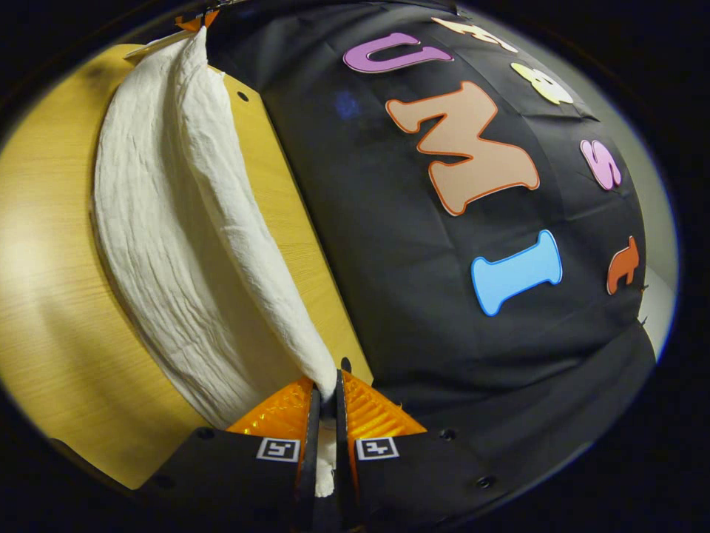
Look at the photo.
Operator: Depth to pixel (455,305), please.
Robot: 57.2 cm
Operator: Need depth of pixel (509,300) from the camera.
Robot: 51.4 cm
Operator: How much distance separates the camera from pixel (346,349)?
Robot: 58.7 cm
Operator: Which has the lower depth value, pixel (274,229) or pixel (437,343)?
Robot: pixel (274,229)
Operator: which of pixel (353,138) and pixel (310,431) does the camera see from farther away
Robot: pixel (353,138)
